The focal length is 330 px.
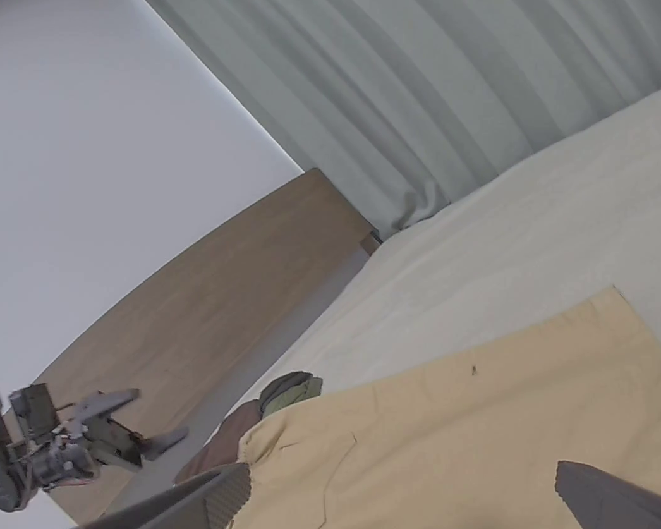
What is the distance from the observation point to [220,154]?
1.382m

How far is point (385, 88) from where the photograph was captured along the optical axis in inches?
42.77

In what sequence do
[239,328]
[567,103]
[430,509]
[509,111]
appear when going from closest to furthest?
1. [430,509]
2. [567,103]
3. [509,111]
4. [239,328]

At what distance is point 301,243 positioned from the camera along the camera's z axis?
1308mm

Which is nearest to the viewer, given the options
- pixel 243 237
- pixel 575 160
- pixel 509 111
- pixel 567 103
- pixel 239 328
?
pixel 575 160

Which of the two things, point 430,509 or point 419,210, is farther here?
point 419,210

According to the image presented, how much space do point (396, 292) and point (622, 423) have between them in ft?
1.880

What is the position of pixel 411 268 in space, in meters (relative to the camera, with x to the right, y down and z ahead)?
(0.193, 0.007, 0.769)

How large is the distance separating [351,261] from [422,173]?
456 mm

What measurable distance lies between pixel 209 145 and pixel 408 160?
0.833 meters

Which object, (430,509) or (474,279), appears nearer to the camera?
(430,509)

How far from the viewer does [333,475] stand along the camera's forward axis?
0.271 meters

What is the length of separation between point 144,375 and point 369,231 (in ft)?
3.370

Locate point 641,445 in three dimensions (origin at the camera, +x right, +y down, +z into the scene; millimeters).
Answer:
(149, 87, 98)

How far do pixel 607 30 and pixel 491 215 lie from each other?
0.626m

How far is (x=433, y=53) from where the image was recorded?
0.905m

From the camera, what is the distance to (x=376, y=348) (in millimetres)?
516

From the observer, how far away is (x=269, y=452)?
380 mm

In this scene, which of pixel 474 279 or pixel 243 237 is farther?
pixel 243 237

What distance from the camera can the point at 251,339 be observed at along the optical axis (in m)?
1.082

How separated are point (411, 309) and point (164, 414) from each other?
80.1 centimetres

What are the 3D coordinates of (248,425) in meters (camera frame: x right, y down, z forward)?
(-0.154, 0.277, 0.543)

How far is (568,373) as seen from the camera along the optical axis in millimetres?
178
